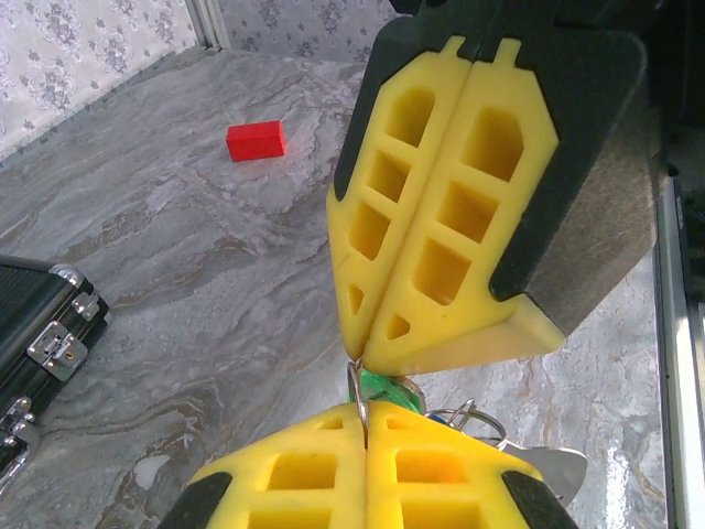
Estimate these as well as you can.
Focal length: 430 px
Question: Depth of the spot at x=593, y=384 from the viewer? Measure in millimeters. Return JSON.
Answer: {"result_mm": 287}

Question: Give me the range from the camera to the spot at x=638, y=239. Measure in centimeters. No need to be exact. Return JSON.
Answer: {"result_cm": 8}

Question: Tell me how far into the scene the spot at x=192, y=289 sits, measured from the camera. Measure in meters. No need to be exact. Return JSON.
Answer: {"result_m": 0.37}

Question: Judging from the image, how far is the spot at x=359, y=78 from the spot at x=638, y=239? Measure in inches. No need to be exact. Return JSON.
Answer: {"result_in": 23}

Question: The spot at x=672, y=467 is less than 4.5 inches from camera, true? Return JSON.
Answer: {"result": false}

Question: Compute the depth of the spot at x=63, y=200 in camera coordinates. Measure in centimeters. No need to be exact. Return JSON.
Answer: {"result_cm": 47}

